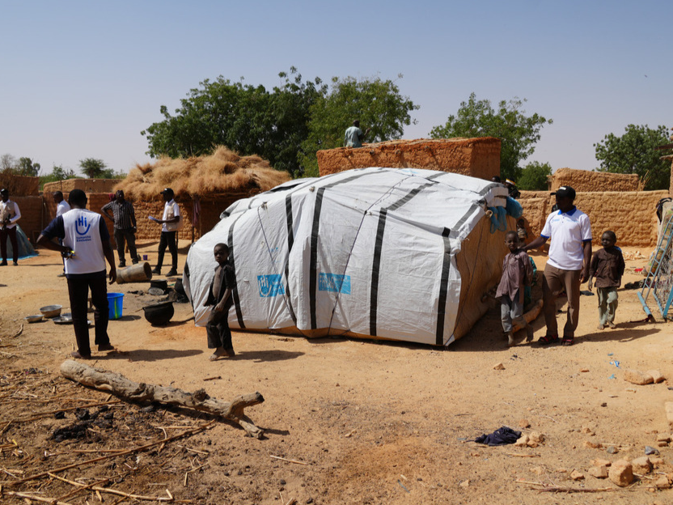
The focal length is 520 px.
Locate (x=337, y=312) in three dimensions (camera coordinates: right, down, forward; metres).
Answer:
(0.01, 0.70, 6.10)

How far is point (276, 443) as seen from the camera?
358 cm

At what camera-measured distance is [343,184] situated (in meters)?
6.56

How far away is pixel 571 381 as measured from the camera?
4.50 meters

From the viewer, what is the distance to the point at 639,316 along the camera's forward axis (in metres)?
6.37

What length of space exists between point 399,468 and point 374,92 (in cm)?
2350

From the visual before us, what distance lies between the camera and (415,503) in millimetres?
2858

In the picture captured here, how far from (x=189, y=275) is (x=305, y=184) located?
190 centimetres

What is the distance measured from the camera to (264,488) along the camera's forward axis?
3.05 metres

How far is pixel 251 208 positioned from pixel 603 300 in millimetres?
4373

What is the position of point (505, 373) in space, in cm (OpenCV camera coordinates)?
(156, 112, 485)

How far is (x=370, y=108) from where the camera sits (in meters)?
24.7

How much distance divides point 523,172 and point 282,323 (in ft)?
98.4

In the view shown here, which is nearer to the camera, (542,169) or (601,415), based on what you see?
(601,415)

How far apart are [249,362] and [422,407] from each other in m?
1.96

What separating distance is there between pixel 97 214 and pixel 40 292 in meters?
4.12

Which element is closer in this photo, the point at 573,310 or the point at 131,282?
the point at 573,310

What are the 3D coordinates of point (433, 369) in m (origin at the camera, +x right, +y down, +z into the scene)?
(0.94, 1.14, 5.11)

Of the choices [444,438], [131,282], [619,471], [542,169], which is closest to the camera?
[619,471]

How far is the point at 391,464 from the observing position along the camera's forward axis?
10.7 ft

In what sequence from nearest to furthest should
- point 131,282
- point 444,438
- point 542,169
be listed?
1. point 444,438
2. point 131,282
3. point 542,169

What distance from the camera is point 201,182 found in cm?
1229
